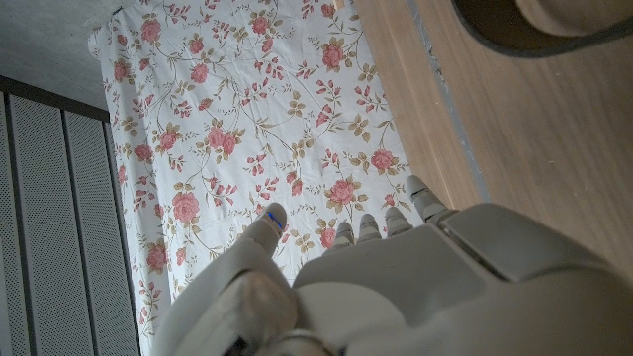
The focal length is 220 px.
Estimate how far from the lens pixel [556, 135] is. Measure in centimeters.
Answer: 14.4 centimeters
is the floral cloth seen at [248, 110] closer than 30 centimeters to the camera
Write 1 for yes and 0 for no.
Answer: 0
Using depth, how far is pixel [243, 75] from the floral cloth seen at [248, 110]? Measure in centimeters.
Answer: 9.9 centimeters
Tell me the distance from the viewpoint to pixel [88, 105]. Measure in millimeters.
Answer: 1166 millimeters
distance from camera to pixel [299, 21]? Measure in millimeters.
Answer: 598 millimeters
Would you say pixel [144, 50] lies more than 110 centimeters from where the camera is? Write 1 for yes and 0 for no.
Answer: 0
